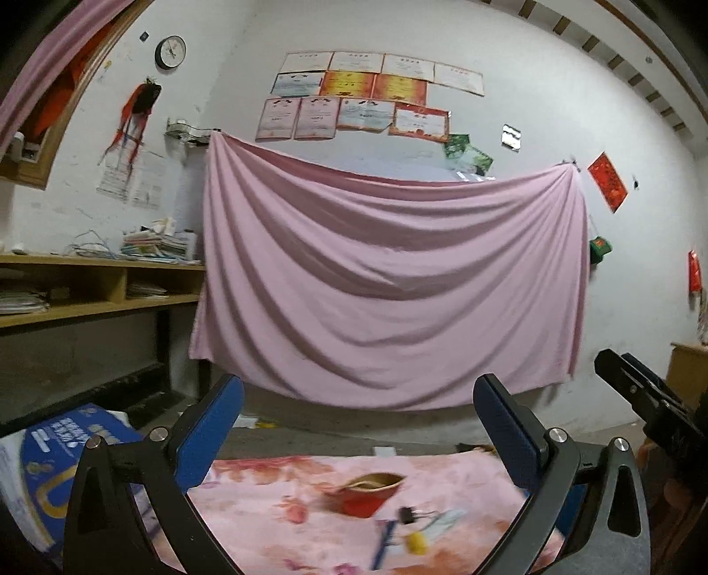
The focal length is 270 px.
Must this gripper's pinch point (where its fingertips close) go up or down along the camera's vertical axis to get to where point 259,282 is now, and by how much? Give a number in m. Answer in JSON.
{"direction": "up", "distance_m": 0.098}

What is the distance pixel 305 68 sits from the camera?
42.63 inches

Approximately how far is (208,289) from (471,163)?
1306 mm

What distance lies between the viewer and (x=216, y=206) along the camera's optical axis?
40.11 inches

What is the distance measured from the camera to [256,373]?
1045mm

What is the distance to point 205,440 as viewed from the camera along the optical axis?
7.0 centimetres

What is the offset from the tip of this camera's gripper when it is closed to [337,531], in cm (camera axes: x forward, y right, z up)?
(7.1, -1.8, -20.3)

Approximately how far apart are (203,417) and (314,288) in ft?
3.326

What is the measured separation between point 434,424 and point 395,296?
64.7 cm

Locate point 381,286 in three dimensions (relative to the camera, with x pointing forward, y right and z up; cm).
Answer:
(106.3, 10.1, 4.5)

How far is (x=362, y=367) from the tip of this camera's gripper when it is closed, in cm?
95.0

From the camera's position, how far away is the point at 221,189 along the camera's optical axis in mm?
1026

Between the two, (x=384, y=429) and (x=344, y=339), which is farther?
(x=384, y=429)

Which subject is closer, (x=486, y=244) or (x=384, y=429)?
(x=486, y=244)

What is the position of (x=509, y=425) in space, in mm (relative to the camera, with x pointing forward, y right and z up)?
(71, 50, -41)

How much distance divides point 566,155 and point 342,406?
1776 millimetres

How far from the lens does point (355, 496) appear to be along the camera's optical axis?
21.4cm

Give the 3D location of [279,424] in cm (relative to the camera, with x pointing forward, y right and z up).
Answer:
(118.0, -36.4, -61.1)

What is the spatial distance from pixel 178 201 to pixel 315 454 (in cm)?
139.5

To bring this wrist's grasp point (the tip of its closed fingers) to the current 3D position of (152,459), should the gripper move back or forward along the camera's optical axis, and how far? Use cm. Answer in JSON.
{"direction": "back", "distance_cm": 8.1}

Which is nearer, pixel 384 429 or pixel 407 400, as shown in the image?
pixel 407 400

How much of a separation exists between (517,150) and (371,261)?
981 mm

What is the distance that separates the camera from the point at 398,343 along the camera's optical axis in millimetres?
1072

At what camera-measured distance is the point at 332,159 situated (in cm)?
110.8

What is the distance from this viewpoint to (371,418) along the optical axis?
116.5cm
